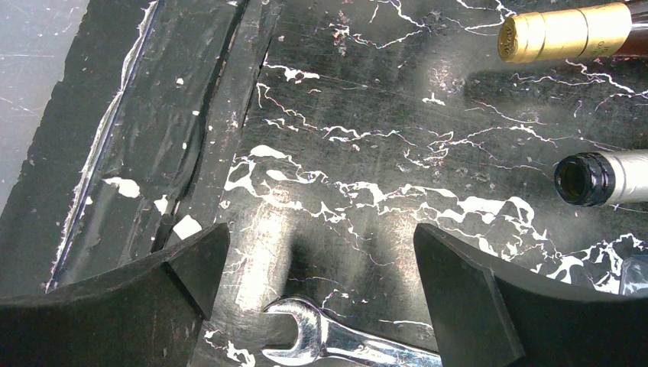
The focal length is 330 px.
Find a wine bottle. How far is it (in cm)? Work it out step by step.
Position in the image: (599, 177)
Opposite edges: (600, 152), (602, 204)
Apparent span = √((602 - 600)² + (204 - 152)²) = 52 px
True span ≈ 2.6 cm
Distance = focal length × true span / apparent span = 330 × 2.6 / 52 = 16.5 cm
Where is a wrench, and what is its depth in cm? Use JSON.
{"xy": [327, 340], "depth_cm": 21.9}
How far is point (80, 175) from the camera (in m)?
0.247
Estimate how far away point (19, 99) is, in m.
0.259
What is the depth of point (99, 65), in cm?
26.0
